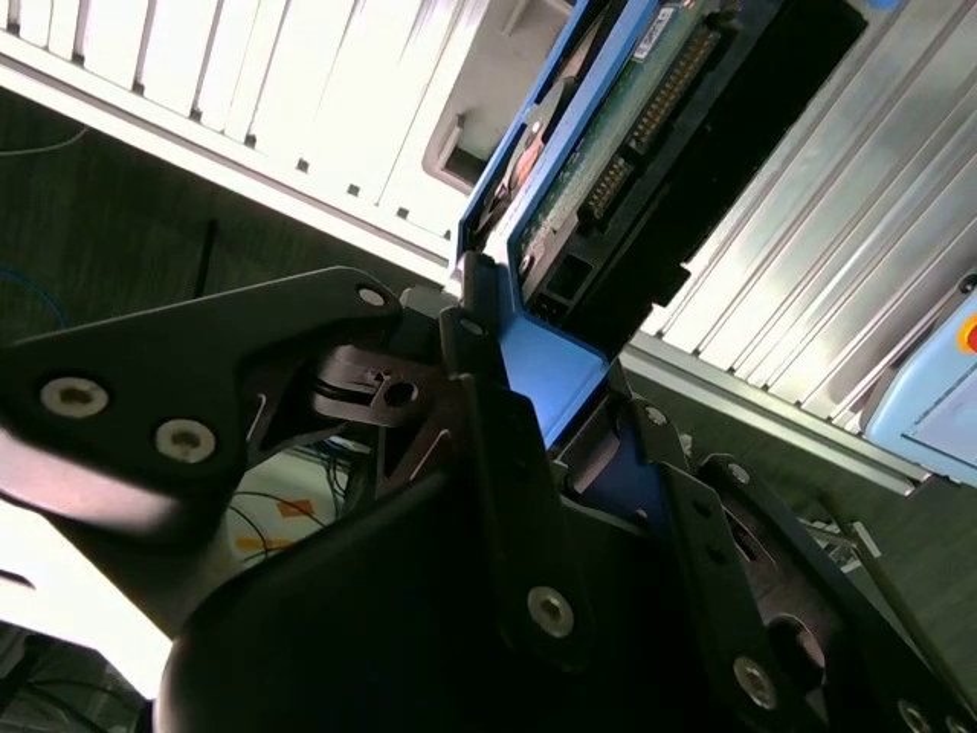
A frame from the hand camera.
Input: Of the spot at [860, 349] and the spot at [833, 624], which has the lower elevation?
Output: The spot at [860, 349]
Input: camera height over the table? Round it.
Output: 0.46 metres
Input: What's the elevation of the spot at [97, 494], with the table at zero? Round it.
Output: 0.41 metres
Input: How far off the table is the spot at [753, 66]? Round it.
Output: 0.34 metres
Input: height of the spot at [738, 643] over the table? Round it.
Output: 0.41 metres
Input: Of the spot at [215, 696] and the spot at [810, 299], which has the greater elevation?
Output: The spot at [215, 696]
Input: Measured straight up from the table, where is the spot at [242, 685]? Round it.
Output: 0.43 metres
